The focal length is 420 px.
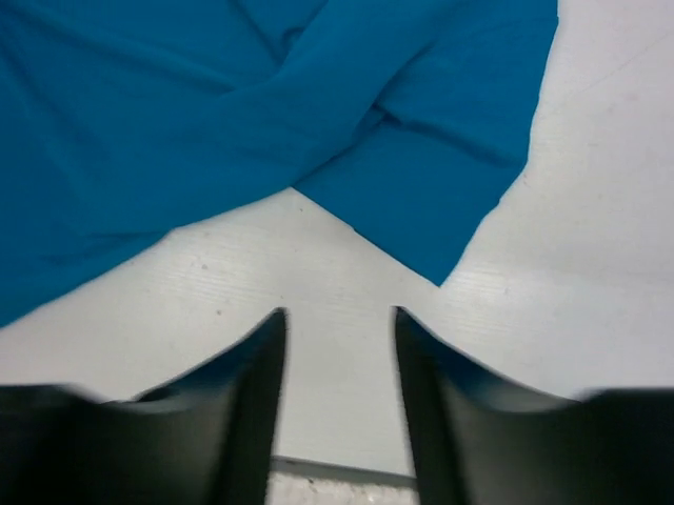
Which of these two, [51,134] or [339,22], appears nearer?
[339,22]

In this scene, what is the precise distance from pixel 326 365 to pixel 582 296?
0.190 m

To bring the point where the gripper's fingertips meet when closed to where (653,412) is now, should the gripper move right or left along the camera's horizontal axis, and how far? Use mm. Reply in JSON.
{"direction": "right", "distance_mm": 26}

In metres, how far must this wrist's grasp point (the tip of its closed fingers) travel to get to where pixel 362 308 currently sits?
0.155

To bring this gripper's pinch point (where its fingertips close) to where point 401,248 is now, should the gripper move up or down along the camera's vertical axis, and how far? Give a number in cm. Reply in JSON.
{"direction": "up", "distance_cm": 2.5}

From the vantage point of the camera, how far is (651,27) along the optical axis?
25.6 centimetres

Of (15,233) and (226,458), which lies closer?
(226,458)

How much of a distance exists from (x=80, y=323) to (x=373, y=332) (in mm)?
230

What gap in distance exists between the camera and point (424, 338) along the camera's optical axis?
0.115 meters

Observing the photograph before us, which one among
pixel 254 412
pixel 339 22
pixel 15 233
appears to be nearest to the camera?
pixel 254 412

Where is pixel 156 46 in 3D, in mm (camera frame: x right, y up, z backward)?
(-128, 144, -278)

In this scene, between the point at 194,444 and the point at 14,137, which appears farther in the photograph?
the point at 14,137

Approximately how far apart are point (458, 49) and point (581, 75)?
8.1cm

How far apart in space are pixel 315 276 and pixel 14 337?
0.251 metres

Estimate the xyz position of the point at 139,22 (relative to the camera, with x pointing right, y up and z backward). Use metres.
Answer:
(-0.139, 0.160, -0.276)

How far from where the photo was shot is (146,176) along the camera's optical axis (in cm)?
29.1

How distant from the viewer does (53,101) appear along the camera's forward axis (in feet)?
0.952

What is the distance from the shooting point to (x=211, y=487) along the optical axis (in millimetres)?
67

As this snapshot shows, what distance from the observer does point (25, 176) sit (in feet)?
0.988

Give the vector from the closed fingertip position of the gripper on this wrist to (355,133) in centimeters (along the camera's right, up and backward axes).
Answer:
(0.8, 9.9, -11.6)

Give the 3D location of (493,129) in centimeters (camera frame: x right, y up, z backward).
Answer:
(9.6, 8.4, -26.8)

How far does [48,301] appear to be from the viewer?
12.53 inches

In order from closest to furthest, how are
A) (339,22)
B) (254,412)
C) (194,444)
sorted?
(194,444), (254,412), (339,22)

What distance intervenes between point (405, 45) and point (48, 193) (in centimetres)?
27.2

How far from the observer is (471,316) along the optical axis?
11.71 inches

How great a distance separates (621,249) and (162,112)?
0.330m

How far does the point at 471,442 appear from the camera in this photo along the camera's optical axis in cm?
6.5
